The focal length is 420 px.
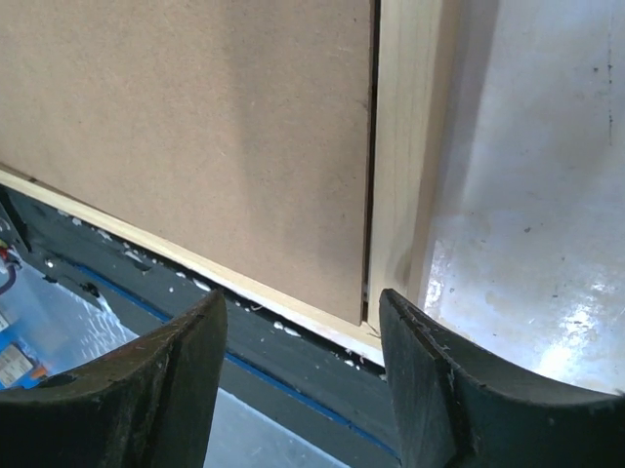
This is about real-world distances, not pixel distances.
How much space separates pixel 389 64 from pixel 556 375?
12.9 cm

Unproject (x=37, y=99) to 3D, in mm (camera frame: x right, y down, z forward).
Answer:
(-151, -74, 231)

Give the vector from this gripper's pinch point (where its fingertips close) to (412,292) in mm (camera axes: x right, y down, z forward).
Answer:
(43, 2, 16)

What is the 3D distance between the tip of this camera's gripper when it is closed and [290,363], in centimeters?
12.4

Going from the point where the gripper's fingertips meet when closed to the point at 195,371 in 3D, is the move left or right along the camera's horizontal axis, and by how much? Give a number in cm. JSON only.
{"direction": "left", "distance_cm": 2.6}

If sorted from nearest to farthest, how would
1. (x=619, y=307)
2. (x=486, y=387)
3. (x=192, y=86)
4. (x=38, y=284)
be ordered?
1. (x=486, y=387)
2. (x=619, y=307)
3. (x=192, y=86)
4. (x=38, y=284)

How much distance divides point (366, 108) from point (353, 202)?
3.6 centimetres

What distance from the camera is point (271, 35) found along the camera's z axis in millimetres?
130

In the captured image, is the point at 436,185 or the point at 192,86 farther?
the point at 192,86

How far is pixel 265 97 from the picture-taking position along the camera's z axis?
14.6cm

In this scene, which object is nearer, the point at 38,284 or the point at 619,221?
the point at 619,221

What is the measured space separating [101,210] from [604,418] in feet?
0.94

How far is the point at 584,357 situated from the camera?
0.476 ft

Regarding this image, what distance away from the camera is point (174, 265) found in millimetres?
272

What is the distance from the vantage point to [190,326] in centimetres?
10.5

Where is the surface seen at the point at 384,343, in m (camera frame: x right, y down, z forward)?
(0.023, 0.036, 0.138)

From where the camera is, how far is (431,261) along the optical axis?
0.517 feet

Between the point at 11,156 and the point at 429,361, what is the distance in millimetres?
337

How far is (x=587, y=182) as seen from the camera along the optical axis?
11.3 cm

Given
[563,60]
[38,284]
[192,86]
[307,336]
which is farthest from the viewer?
[38,284]

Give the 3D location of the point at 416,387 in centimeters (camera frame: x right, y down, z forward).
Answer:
(2.4, 3.6, 9.8)

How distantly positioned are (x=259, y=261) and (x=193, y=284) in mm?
83

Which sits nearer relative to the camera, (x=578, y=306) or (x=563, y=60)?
(x=563, y=60)

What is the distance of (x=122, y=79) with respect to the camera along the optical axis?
0.18m

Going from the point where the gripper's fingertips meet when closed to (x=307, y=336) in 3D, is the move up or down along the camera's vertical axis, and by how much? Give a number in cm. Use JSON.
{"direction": "down", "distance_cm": 3.6}

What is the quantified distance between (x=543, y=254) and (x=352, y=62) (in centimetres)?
8.4

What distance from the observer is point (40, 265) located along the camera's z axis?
1.363 ft
